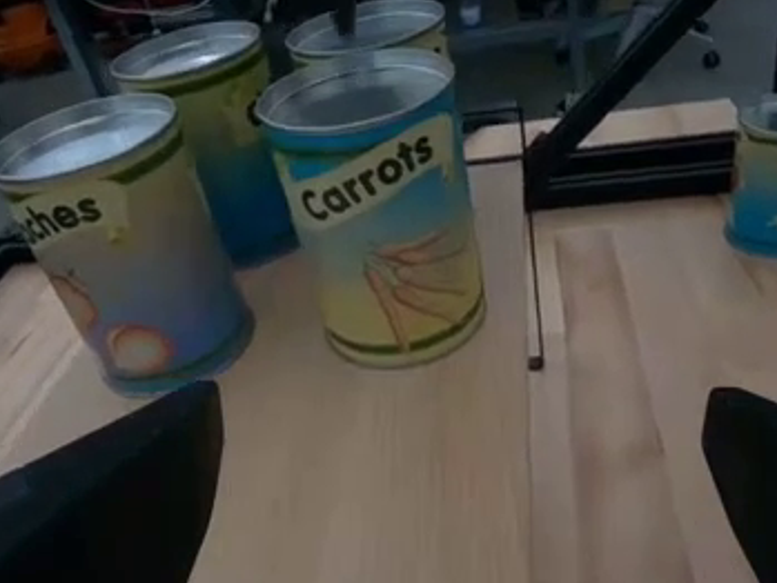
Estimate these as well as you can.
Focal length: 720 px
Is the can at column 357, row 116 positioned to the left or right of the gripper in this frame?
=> Left.
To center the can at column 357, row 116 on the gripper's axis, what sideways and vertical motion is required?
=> 0.030m to the left, 0.031m up.
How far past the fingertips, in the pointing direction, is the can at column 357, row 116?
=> 0.146m.
